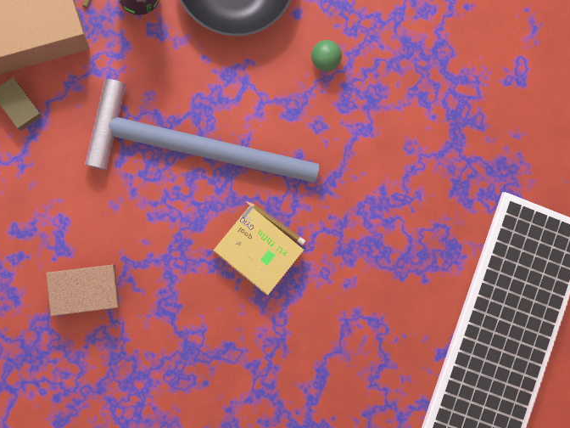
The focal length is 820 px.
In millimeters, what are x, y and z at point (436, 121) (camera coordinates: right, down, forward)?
(201, -124, 1098)

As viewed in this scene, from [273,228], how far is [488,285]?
0.294 meters

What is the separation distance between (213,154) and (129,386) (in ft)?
1.011

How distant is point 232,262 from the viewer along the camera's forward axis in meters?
1.024

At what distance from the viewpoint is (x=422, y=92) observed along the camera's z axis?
3.599 ft

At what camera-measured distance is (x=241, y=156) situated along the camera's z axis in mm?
1035

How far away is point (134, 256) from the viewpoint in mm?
1036

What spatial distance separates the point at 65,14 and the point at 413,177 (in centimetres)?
48.3

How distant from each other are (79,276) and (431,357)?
462mm

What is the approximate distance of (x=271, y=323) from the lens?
41.53 inches

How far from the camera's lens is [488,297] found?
42.41 inches

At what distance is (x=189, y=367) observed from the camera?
40.88 inches

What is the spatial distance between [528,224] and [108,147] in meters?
0.553

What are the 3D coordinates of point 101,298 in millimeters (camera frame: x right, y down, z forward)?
(-222, 102, 993)

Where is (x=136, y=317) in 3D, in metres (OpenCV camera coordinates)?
(-0.187, 0.129, 1.033)

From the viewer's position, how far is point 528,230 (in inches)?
43.00

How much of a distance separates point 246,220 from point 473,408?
382mm

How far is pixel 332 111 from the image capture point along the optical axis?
3.541 ft
